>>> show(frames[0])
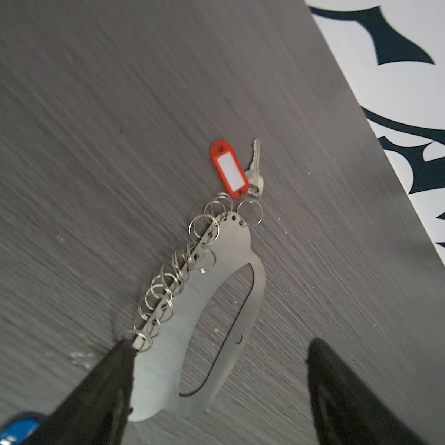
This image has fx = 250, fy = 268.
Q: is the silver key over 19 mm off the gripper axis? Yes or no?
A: yes
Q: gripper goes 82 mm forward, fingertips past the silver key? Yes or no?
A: no
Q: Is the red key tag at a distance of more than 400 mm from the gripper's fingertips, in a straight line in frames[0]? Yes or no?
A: no
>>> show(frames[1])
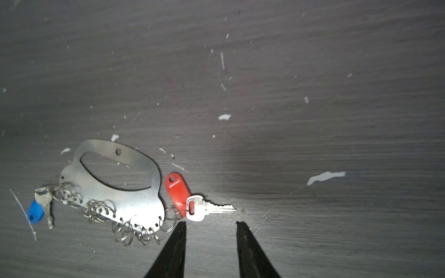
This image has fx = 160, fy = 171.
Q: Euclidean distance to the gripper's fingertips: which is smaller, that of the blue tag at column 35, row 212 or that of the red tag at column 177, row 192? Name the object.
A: the red tag
